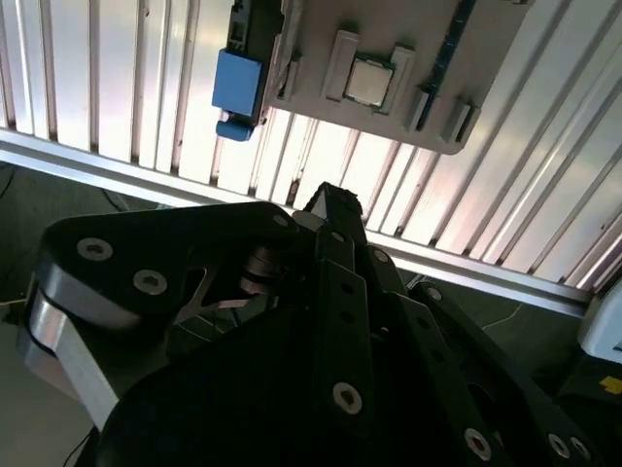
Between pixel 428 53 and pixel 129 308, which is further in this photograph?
pixel 428 53

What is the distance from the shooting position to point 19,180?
1.353m

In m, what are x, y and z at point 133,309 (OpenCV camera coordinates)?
(-0.031, 0.014, 0.068)

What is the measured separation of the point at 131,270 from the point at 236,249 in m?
0.033

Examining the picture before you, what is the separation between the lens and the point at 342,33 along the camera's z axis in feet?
0.978

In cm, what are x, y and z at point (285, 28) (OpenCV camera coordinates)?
(-1.2, -10.2, 19.3)

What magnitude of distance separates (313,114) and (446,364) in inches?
11.38

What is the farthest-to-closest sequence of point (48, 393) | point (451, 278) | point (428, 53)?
point (48, 393), point (451, 278), point (428, 53)

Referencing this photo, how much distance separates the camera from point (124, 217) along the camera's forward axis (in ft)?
0.282

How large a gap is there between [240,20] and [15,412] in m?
1.796

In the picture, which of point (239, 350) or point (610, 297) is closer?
point (239, 350)

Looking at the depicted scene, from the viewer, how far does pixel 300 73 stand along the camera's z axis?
12.74 inches

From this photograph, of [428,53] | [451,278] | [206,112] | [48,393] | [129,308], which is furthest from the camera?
[48,393]

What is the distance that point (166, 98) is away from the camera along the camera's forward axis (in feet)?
1.147

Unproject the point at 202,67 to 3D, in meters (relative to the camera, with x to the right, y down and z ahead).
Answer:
(-0.093, -0.142, 0.333)

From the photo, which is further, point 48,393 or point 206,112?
point 48,393

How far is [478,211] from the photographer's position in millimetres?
392

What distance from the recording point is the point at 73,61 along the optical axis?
0.335 m

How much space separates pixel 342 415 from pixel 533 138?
368 mm

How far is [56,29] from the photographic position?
322 millimetres

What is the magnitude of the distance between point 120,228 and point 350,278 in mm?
57

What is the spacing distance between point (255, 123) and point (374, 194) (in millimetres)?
215

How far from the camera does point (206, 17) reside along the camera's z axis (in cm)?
31.3
